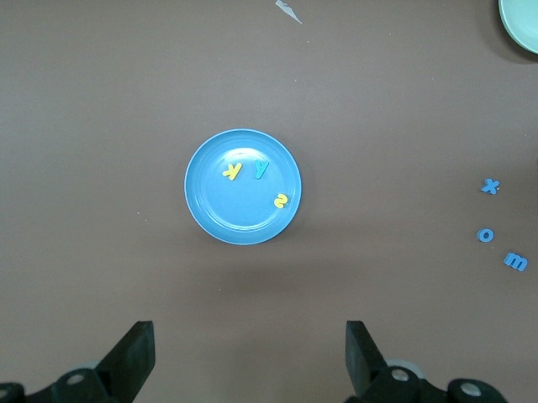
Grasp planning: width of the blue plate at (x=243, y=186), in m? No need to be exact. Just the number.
0.20
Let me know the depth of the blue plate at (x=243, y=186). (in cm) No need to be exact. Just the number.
57
